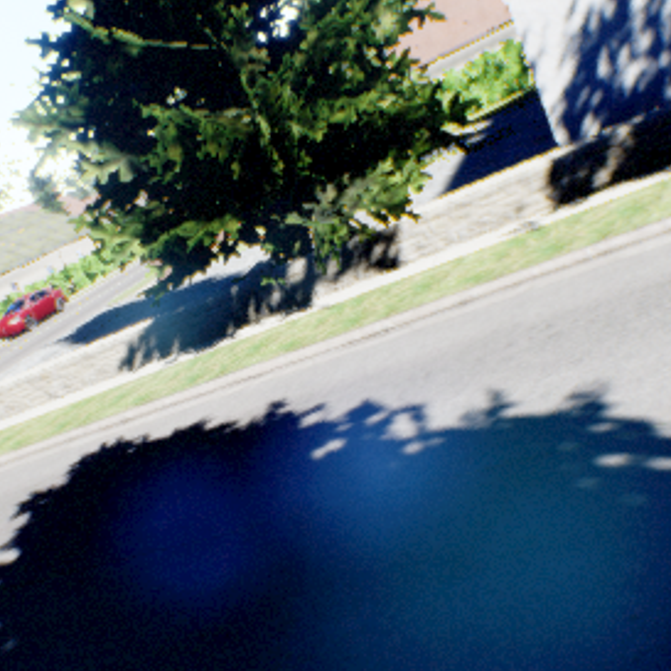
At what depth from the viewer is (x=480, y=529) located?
4891mm

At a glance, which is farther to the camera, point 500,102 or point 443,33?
point 443,33

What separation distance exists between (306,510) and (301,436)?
1661 millimetres

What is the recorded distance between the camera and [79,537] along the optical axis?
25.1ft

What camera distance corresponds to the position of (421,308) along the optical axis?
9958 millimetres

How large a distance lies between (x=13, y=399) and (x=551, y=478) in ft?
43.4

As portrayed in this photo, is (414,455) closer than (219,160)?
Yes

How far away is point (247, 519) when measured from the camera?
6.41 m

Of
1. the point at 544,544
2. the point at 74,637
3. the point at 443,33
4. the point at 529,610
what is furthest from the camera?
the point at 443,33

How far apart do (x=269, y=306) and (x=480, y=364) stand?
6.55m

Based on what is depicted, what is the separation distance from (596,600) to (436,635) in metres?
0.81

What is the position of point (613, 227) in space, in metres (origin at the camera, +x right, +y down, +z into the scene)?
(3.18, -1.23, 9.73)

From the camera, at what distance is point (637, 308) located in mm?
7302

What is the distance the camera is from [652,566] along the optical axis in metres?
4.00

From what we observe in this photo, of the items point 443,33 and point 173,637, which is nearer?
point 173,637

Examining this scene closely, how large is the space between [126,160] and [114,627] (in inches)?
359

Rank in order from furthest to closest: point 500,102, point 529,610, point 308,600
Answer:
point 500,102 → point 308,600 → point 529,610

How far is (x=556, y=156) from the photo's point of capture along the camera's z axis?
467 inches

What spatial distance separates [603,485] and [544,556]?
70cm

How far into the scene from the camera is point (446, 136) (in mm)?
13181

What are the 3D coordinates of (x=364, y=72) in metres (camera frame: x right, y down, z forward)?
(0.39, -4.08, 12.72)

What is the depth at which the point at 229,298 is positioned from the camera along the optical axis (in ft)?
45.1

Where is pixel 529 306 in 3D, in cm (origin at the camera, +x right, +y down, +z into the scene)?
(200, -28, 865)
